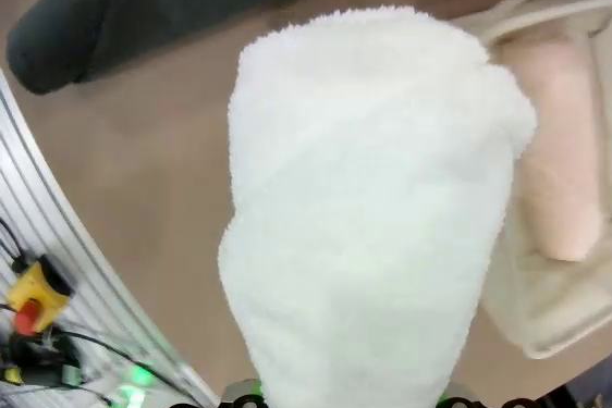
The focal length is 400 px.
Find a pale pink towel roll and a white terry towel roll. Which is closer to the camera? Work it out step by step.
Pale pink towel roll: at (555, 158), depth ≈ 29.6 cm
White terry towel roll: at (370, 245), depth ≈ 7.8 cm
Comparison: 7.8 < 29.6
Answer: white terry towel roll
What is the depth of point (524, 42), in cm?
25.8
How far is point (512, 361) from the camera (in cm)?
50.9
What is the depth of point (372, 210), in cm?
7.6
